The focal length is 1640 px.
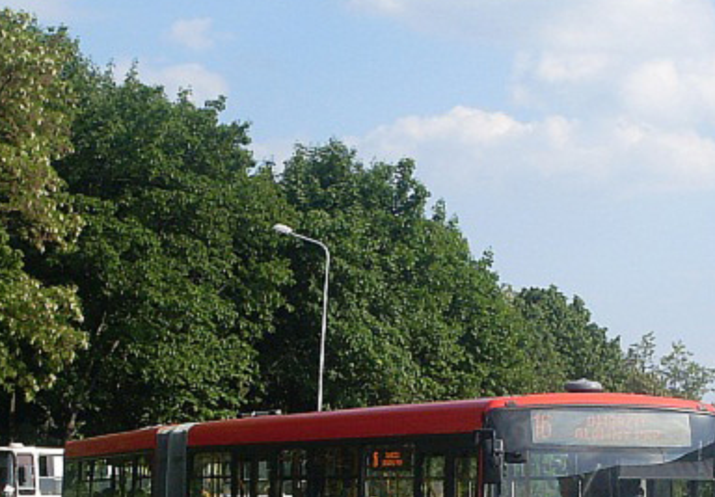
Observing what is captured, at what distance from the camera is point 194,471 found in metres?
22.7

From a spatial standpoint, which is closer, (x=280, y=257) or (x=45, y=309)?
(x=45, y=309)

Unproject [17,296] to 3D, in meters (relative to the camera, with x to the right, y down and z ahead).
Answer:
(-8.04, 1.15, 39.30)

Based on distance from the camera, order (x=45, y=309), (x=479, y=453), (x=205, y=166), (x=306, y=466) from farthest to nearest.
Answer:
(x=205, y=166) → (x=45, y=309) → (x=306, y=466) → (x=479, y=453)

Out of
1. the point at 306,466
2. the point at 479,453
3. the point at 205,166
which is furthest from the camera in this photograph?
the point at 205,166

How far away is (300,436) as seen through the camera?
19.3m

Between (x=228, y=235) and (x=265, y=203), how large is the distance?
2922mm

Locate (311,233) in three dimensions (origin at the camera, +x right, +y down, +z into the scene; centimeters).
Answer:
(-149, -48, 5377)

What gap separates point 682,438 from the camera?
1561cm

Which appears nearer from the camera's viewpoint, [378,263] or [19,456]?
[19,456]

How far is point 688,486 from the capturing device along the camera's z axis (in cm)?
1539

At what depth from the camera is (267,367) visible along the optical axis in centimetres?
5343

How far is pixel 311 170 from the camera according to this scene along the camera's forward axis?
59.0 metres

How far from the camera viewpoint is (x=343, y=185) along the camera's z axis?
190 feet

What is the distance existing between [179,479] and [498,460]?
30.9 feet

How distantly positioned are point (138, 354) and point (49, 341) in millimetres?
5726

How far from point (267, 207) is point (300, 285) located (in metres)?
3.67

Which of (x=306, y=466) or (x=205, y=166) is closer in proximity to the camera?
(x=306, y=466)

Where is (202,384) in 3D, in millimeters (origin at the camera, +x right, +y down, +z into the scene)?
(-4336, 3798, 45988)

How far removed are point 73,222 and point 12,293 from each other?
251 centimetres

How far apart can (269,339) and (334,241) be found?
12.7 ft

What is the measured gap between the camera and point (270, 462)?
66.0 feet

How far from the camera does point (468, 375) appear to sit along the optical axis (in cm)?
5774
